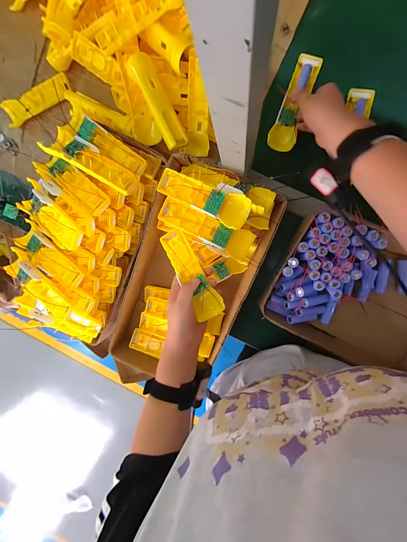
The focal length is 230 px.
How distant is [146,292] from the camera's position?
0.500 metres

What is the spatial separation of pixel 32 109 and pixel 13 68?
10.5 cm

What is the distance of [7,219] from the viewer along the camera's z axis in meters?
0.571

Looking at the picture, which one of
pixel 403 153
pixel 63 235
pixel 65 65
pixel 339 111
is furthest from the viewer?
pixel 65 65

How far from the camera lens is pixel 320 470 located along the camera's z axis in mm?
153

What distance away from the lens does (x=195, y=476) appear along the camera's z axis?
0.194 metres

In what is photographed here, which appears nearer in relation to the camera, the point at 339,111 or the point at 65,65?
the point at 339,111

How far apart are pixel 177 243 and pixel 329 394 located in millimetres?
297

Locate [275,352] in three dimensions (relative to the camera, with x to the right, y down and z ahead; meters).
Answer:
(0.138, 0.157, 0.450)

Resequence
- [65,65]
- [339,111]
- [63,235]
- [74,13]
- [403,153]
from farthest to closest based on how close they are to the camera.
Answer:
[65,65] → [74,13] → [63,235] → [339,111] → [403,153]

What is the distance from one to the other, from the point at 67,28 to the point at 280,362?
2.384 feet

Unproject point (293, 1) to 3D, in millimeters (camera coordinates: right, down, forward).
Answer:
(164, -489, 423)

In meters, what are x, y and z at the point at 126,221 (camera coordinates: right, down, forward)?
(-0.148, -0.096, 0.449)

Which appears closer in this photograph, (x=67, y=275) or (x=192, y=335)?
(x=192, y=335)

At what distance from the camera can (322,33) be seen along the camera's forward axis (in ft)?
1.574

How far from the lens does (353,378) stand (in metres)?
0.211

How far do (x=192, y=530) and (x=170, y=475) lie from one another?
53 millimetres

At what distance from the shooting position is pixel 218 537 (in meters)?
0.152

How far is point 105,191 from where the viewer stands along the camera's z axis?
1.335 feet

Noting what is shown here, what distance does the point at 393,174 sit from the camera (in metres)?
0.257

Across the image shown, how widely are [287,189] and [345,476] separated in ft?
1.429

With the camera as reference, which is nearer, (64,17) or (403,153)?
(403,153)

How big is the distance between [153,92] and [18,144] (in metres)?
0.372
